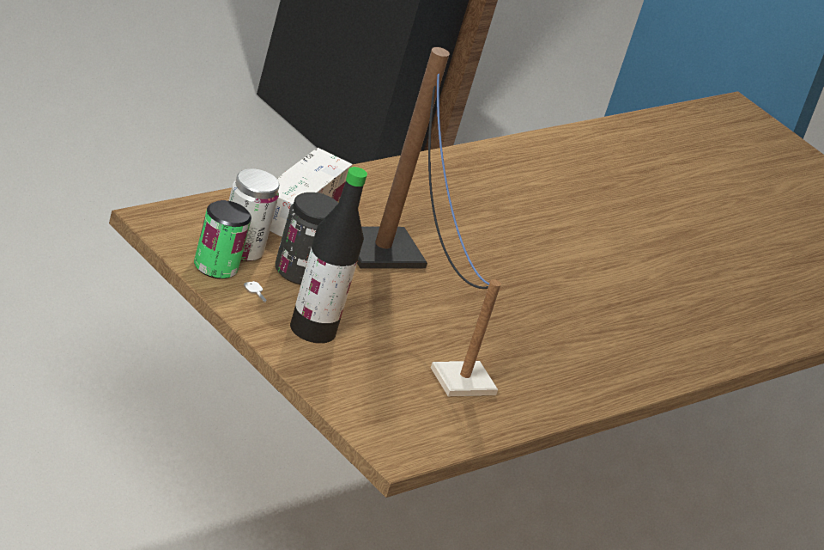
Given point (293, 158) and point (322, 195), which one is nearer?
point (322, 195)

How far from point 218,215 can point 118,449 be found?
77.0 cm

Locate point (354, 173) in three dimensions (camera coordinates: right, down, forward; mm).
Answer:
(-88, -157, 3787)

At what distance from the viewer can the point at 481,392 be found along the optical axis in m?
3.91

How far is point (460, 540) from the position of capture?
4.59m

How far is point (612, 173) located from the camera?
15.268ft

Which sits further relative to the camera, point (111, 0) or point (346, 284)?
point (111, 0)

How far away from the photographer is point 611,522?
15.615ft

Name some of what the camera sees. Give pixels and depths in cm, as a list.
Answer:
- can (222, 239): 395.5 cm
- jar (259, 205): 400.1 cm

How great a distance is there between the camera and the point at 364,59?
18.039ft

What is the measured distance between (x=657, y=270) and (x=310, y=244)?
28.37 inches

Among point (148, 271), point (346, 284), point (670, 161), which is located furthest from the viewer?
point (148, 271)

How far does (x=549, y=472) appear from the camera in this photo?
15.897 feet

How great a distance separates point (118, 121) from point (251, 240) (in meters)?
1.60

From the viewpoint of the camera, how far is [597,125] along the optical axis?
4.80 m

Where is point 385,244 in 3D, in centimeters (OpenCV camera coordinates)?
(-4.5, -5.2, 417.9)

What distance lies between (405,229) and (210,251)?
424 millimetres

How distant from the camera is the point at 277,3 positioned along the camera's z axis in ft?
20.52
